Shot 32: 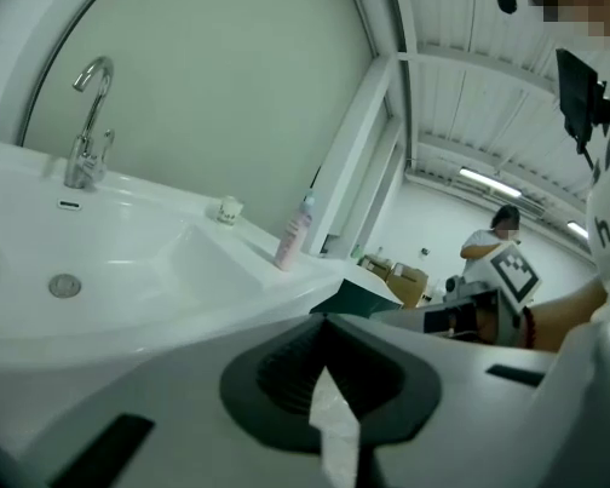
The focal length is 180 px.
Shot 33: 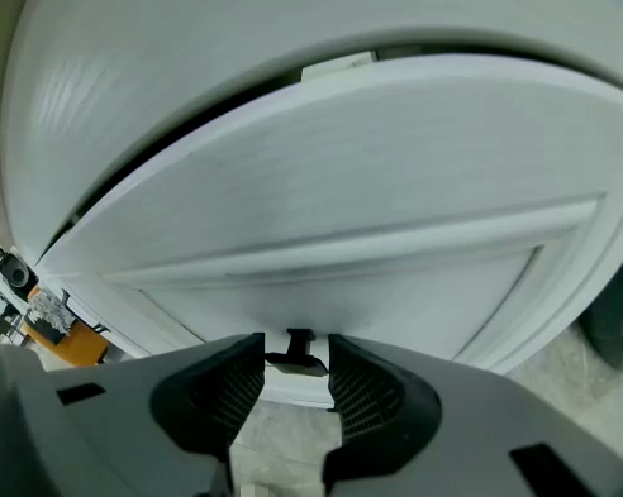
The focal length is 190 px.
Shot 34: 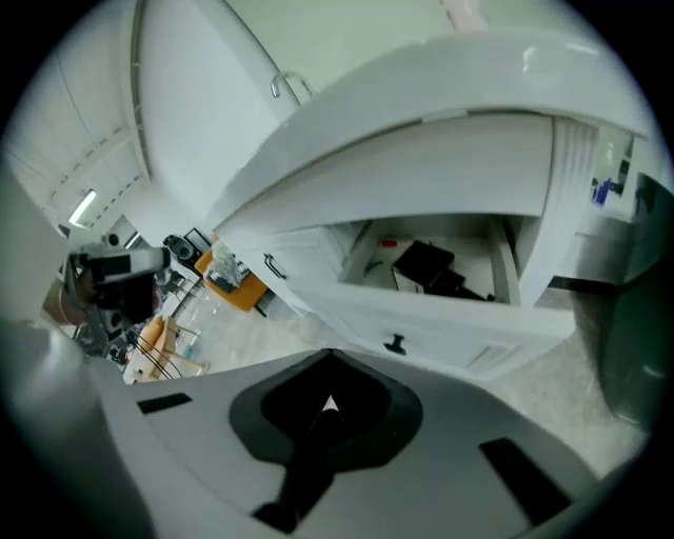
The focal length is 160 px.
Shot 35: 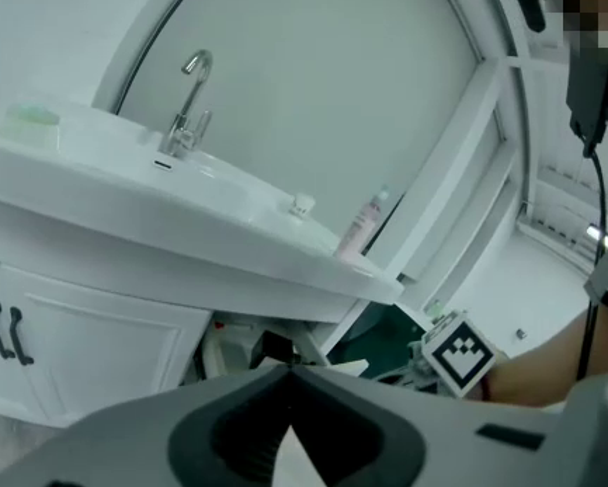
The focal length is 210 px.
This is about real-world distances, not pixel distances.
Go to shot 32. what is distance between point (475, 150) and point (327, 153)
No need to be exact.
273 cm

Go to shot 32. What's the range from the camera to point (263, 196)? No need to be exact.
109 cm

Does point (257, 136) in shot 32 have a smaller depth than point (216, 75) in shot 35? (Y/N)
N

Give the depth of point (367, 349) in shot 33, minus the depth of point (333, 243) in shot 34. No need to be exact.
-21 cm

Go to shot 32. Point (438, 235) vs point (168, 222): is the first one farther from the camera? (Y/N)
Y

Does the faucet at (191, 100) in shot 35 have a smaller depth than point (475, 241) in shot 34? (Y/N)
N

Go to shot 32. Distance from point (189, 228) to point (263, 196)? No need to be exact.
69 cm

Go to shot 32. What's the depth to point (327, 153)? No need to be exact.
138 cm

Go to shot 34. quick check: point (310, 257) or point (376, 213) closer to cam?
point (376, 213)

